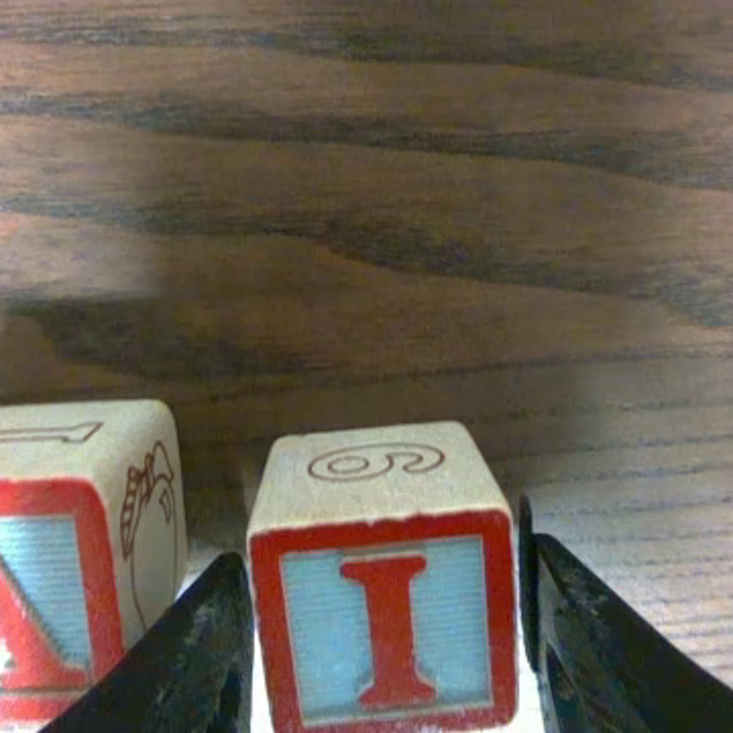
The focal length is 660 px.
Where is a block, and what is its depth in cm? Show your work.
Location: (379, 540)
Edges: (254, 582), (512, 574)
Size in pixels = sqrt((512 - 254)**2 + (582 - 574)**2) = 258 px
Actual size ~ 2.9 cm
Distance from the camera = focal length * actual size / size in pixels = 660 * 2.9 / 258 = 7.4 cm
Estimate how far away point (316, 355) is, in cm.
9.9
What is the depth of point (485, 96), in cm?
9.2
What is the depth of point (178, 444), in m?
0.10
